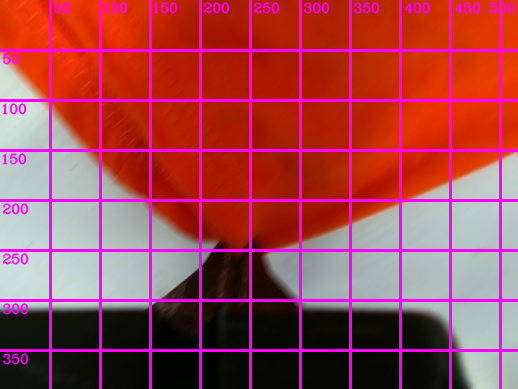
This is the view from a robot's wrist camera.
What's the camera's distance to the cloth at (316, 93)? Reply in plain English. The depth of the cloth at (316, 93) is 0.130m.
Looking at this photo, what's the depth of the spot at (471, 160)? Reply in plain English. Seen from the camera, the spot at (471, 160) lies at a depth of 0.144m.
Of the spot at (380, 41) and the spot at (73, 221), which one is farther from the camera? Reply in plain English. Comparing the spot at (380, 41) and the spot at (73, 221), the more distant object is the spot at (73, 221).
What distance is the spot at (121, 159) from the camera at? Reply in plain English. The depth of the spot at (121, 159) is 0.131m.
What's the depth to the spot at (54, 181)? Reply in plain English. Along the camera's viewing axis, the spot at (54, 181) is 0.137m out.
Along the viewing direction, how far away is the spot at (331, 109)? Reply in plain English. The camera's distance to the spot at (331, 109) comes out to 0.132m.
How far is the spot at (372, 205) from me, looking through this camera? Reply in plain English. Along the camera's viewing axis, the spot at (372, 205) is 0.148m out.
